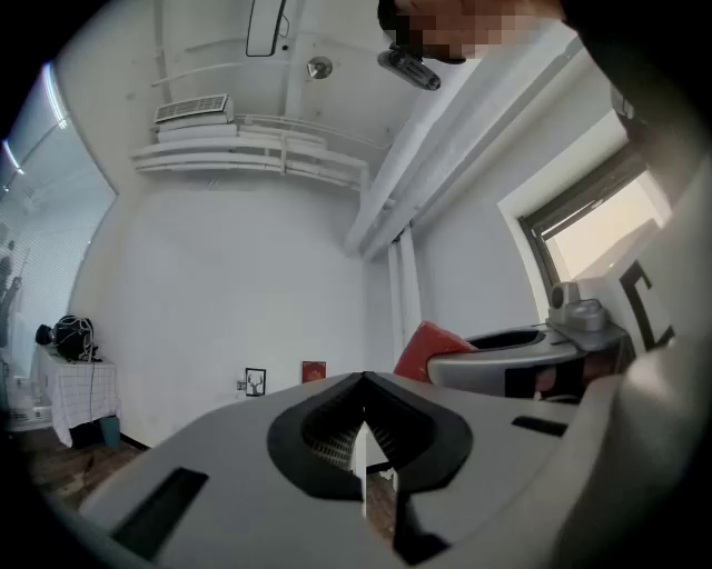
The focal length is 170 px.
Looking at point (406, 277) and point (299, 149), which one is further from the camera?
point (299, 149)

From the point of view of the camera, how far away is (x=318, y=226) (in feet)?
5.080

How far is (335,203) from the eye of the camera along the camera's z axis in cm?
170.4

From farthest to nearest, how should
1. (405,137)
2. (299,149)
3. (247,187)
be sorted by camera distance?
(247,187) → (299,149) → (405,137)

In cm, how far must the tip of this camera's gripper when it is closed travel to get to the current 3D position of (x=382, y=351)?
134.2

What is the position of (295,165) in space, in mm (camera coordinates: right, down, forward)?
(-554, -1120, 1304)

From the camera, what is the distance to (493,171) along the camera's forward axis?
2.219ft

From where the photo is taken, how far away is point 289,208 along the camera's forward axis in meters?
1.520

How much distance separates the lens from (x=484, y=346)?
121mm

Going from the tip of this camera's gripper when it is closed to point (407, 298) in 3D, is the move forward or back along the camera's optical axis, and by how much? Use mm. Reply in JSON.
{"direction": "forward", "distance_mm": 900}

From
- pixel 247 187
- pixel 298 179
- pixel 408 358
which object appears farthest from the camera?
pixel 298 179

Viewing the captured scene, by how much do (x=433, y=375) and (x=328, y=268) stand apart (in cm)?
138.6

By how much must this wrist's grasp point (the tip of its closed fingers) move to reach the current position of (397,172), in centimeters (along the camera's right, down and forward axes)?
(21.0, -63.9, 64.7)

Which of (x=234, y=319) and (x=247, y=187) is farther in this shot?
(x=247, y=187)

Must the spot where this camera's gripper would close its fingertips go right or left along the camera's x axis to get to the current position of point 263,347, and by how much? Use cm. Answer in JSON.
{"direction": "left", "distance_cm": 67.6}

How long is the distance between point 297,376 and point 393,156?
1.488 metres

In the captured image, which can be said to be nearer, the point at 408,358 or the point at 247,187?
the point at 408,358

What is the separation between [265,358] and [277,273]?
658 millimetres

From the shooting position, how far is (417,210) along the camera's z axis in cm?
94.6

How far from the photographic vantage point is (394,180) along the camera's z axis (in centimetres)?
80.1

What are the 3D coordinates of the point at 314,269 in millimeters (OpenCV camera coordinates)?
(-350, -141, 1398)

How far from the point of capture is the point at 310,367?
3.633 ft

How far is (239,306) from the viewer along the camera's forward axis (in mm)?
1121

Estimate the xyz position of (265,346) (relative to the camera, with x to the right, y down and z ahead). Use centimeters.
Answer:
(-65.4, 43.8, 109.6)

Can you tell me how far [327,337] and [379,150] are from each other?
1848 millimetres

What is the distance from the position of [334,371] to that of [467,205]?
147.5 cm

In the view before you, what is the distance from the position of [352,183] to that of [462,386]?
1780 millimetres
